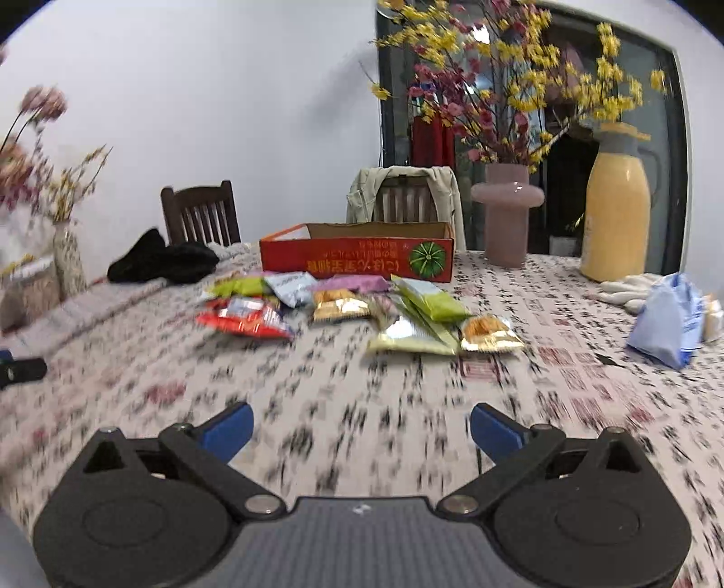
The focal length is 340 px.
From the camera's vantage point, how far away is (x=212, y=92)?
1.072 meters

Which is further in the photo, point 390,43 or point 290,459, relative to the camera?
point 390,43

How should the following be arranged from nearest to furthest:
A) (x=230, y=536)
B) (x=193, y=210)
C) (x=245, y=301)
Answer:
1. (x=230, y=536)
2. (x=245, y=301)
3. (x=193, y=210)

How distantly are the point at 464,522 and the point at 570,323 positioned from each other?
386 mm

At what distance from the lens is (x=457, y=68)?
1.562 ft

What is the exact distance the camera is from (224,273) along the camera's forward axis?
638 mm

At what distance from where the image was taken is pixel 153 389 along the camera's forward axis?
10.38 inches

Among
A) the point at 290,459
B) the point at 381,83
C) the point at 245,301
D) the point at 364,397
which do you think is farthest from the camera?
the point at 381,83

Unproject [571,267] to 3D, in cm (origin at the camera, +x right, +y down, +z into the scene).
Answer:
(44.1, -12.4, 60.7)

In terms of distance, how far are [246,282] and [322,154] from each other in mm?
1762

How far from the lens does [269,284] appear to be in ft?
1.377

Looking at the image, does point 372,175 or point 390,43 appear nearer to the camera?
point 390,43

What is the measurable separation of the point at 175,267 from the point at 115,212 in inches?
16.71

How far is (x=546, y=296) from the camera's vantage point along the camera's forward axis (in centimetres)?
44.5

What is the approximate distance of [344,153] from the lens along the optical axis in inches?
73.38

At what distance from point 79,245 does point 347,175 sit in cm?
160.7

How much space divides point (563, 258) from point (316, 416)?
700 mm

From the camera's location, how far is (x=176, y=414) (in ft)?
0.759

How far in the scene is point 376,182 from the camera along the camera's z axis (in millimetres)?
1393

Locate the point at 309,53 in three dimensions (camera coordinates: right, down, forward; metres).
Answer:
(-0.342, -1.722, 1.583)

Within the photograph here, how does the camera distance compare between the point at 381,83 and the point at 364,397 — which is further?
the point at 381,83

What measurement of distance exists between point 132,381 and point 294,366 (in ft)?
0.555

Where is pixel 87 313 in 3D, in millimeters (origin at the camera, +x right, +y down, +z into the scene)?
(-493, -24, 450)
